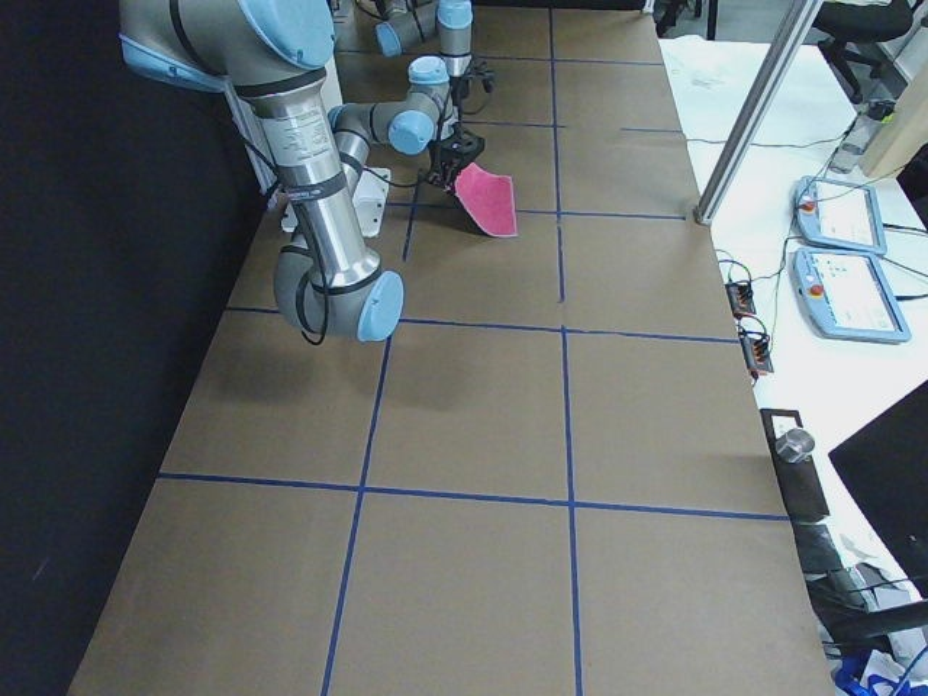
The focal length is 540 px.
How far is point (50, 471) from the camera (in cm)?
88.0
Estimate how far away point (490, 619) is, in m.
0.894
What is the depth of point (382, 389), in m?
1.149
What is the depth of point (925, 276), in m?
1.471
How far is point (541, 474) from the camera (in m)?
1.039
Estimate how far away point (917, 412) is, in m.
0.807
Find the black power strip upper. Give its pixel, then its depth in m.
(740, 293), 1.381 m
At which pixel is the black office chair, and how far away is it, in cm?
(859, 64), 344.0 cm
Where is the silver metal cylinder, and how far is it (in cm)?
(793, 445), 108.1 cm
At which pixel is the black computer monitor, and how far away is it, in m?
(882, 466), 0.889 m
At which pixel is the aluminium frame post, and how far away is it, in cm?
(741, 145), 123.3 cm
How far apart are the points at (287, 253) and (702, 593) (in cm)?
92.3
